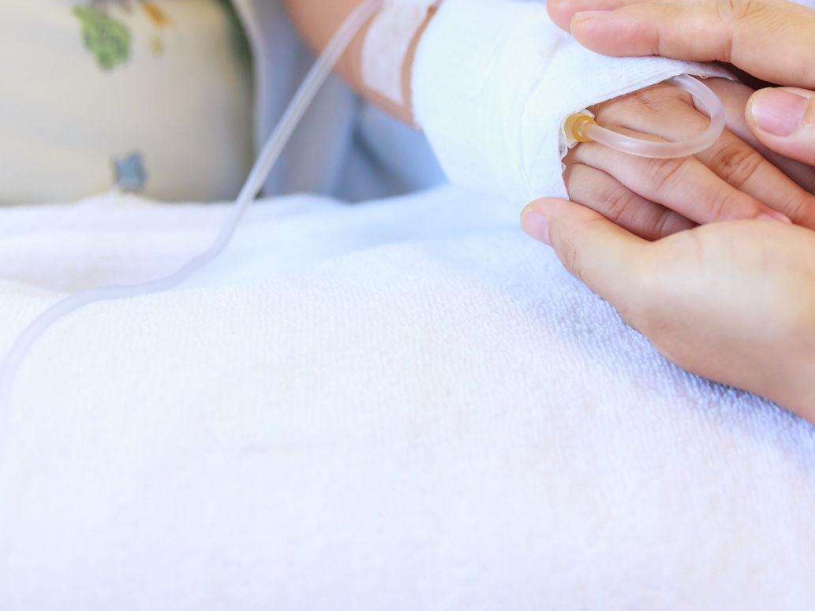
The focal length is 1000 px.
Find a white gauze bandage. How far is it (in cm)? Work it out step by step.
Location: (513, 91)
Edges: (412, 98), (730, 73)
Apparent size = sqrt((730 - 412)**2 + (98 - 73)**2) = 319 px
True size ~ 10.5 cm
Depth = focal length * true size / apparent size = 1000 * 10.5 / 319 = 32.9 cm
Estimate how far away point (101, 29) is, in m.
0.404
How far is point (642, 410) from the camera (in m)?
0.260
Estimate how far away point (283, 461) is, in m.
0.239
